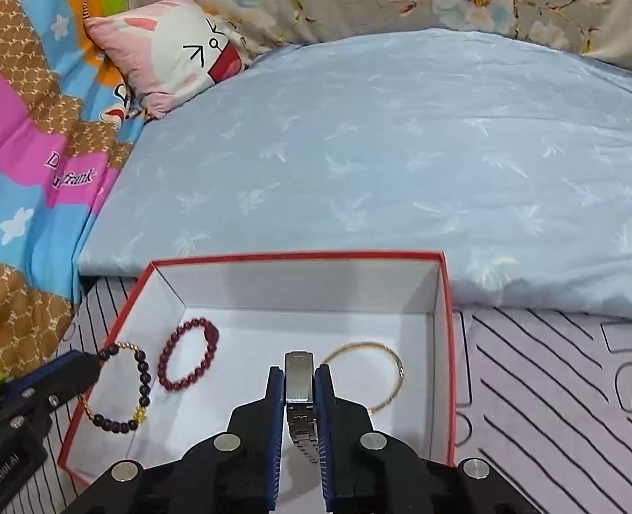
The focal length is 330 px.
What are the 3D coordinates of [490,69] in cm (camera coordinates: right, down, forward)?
(36.0, -39.6, 54.0)

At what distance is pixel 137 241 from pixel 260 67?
25.32 inches

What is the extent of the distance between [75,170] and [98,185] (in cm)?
8.4

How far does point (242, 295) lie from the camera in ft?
0.863

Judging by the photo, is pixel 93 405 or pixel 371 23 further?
pixel 371 23

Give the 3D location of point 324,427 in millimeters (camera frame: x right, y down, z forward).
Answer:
(3, 46, 82)

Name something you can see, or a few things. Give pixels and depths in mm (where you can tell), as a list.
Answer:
- red bead bracelet (188,354)
- gold bangle (374,370)
- silver watch (299,402): 103 mm
- striped mat (567,419): 155 mm

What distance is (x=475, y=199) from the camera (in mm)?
269

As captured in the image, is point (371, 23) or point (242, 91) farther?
point (371, 23)

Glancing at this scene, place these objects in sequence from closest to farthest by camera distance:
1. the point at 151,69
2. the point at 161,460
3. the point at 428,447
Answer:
the point at 428,447, the point at 161,460, the point at 151,69

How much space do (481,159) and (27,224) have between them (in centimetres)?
58.5

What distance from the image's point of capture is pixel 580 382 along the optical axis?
0.168m

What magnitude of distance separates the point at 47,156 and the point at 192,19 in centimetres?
55.3

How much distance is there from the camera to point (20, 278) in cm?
31.2

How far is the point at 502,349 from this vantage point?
20.4 centimetres

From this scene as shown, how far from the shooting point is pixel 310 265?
0.741 ft

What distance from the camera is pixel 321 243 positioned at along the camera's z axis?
0.271 metres

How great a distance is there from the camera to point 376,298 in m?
0.237
